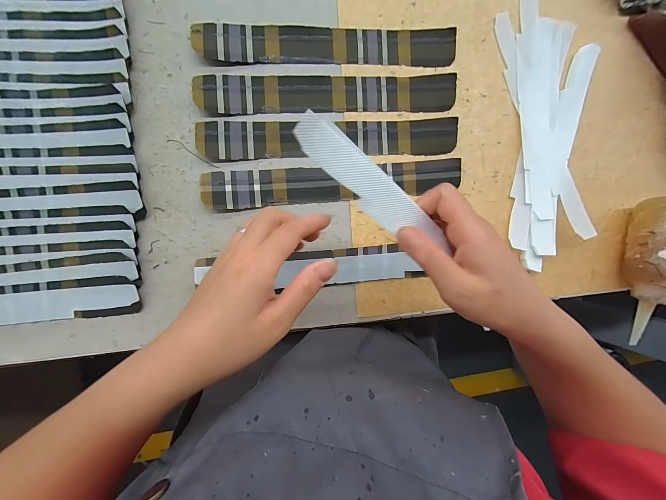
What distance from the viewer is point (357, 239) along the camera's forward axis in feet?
0.959

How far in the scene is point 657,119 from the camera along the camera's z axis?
13.50 inches

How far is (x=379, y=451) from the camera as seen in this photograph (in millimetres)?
154

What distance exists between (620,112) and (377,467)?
0.467m

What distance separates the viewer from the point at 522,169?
0.312 metres

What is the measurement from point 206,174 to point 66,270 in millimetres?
149

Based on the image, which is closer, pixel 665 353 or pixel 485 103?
pixel 485 103

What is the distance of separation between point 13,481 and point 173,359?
130mm

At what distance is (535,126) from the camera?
0.311 metres

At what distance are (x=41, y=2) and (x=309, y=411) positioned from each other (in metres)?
0.391

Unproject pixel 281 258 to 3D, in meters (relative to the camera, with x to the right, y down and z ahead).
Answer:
(-0.034, 0.006, 0.185)

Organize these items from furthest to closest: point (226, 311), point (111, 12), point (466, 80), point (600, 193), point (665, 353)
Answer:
1. point (665, 353)
2. point (600, 193)
3. point (466, 80)
4. point (111, 12)
5. point (226, 311)

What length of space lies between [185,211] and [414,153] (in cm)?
23.9

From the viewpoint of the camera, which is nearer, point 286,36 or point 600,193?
point 286,36

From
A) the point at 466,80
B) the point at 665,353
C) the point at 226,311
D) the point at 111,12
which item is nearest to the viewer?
the point at 226,311

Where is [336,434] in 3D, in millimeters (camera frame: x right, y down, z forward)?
(2, 104, 158)

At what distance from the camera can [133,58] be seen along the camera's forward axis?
0.252m

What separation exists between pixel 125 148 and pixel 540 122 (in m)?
0.421

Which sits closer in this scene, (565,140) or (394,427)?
(394,427)

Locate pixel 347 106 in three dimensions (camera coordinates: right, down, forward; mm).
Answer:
(15, -146, 286)

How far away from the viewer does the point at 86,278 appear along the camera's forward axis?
24.9 centimetres

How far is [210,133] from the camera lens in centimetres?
26.4

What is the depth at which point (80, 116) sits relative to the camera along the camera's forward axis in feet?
0.813
